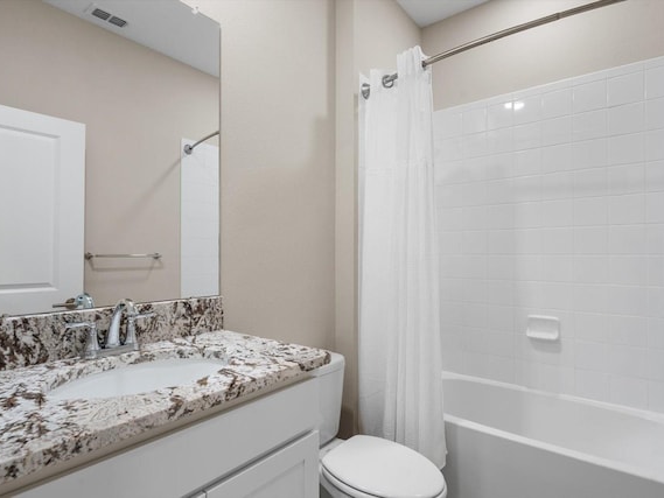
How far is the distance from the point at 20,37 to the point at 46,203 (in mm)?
412

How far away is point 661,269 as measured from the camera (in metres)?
1.74

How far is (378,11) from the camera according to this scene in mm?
2090

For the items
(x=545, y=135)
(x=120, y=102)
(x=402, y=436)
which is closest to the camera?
(x=120, y=102)

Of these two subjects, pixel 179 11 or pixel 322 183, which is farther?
pixel 322 183

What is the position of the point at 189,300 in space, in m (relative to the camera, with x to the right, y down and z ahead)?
(-0.48, 0.17, 1.29)

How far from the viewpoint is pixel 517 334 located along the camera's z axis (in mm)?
2120

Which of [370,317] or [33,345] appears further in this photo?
[370,317]

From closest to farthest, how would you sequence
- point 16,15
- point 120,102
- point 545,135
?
point 16,15 → point 120,102 → point 545,135

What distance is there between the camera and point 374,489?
3.99 feet

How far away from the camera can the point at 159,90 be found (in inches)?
49.6

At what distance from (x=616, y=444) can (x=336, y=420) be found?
1325mm

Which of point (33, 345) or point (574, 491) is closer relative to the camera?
point (33, 345)

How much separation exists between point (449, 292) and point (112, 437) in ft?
6.78

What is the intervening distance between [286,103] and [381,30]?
84 centimetres

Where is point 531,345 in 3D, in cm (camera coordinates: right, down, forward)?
(110, 53, 207)

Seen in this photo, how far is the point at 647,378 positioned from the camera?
5.79ft

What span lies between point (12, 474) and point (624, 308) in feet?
7.46

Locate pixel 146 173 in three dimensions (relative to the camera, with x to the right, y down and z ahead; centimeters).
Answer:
(-59, -24, 122)

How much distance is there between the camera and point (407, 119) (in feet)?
5.40

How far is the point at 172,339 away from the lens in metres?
1.23

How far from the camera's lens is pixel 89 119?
3.60ft

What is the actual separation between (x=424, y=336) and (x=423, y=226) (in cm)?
46
